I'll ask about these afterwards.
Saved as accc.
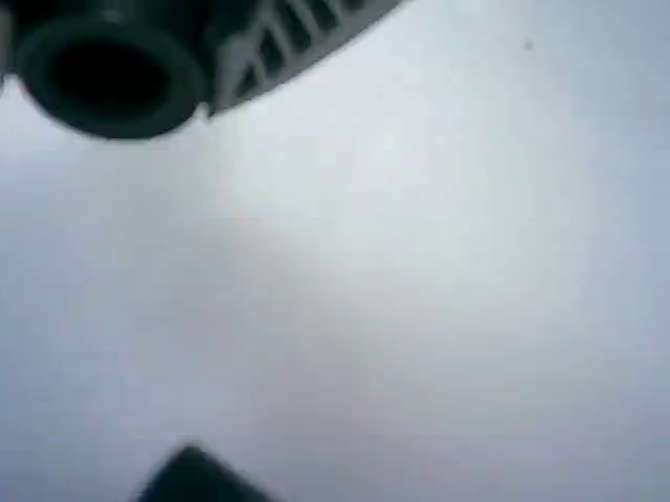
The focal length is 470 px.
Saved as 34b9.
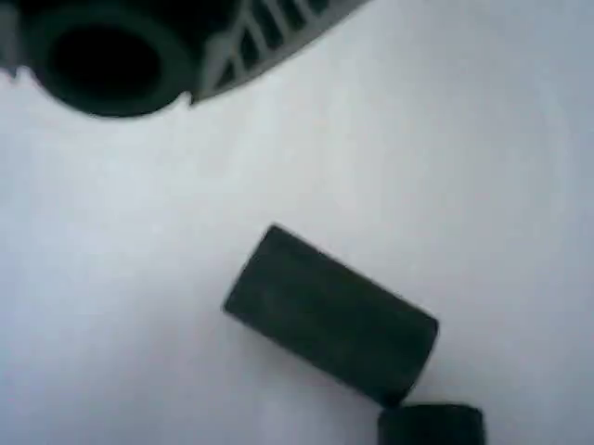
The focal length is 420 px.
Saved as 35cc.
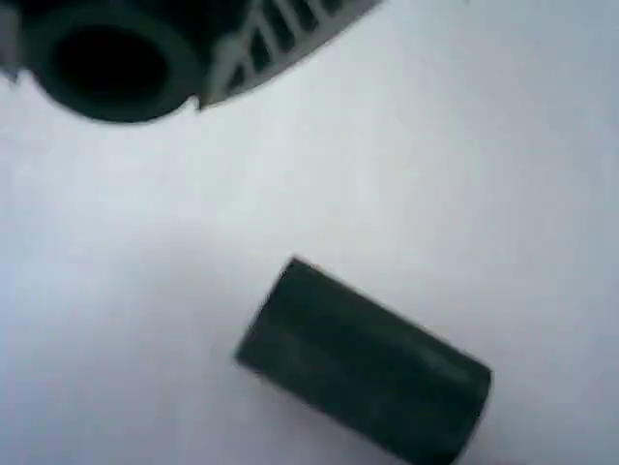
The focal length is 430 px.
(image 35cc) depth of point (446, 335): 7.8 inches
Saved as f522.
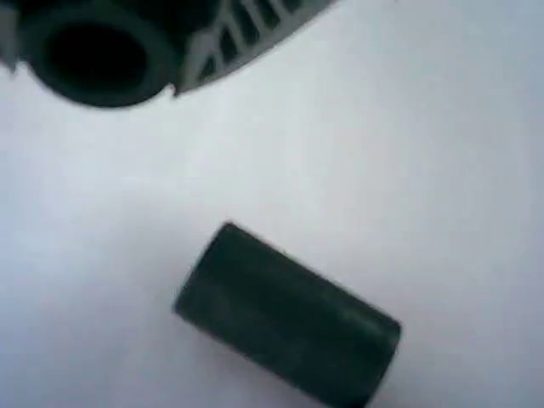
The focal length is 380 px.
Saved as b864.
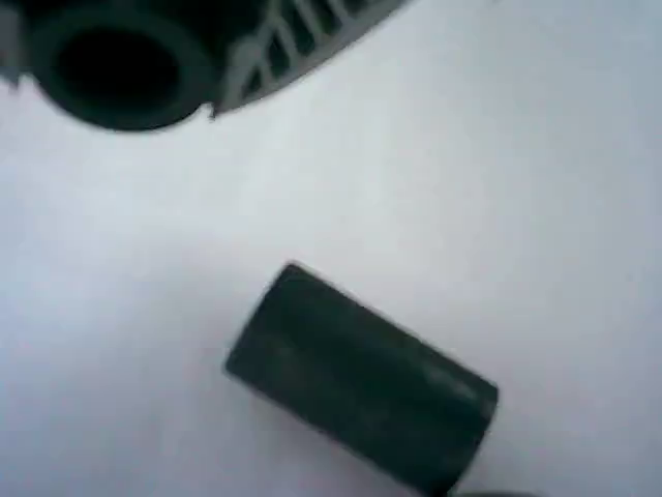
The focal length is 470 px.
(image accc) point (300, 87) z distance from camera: 5.1 inches
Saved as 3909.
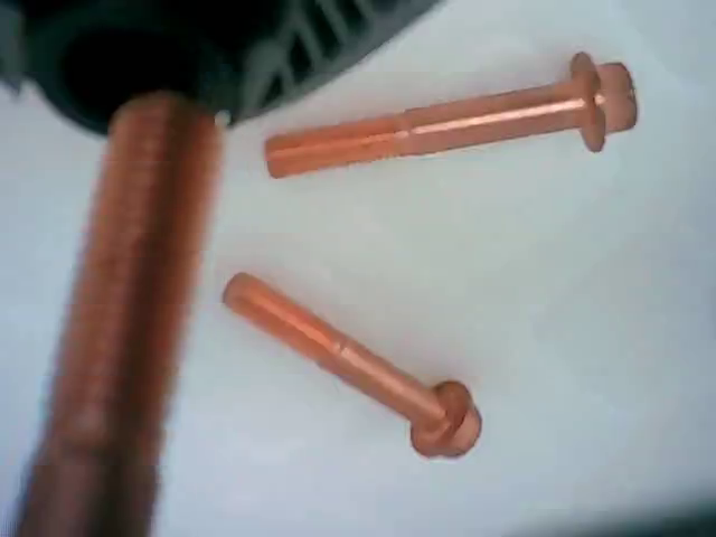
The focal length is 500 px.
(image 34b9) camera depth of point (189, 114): 7.0 inches
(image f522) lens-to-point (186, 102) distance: 6.4 inches
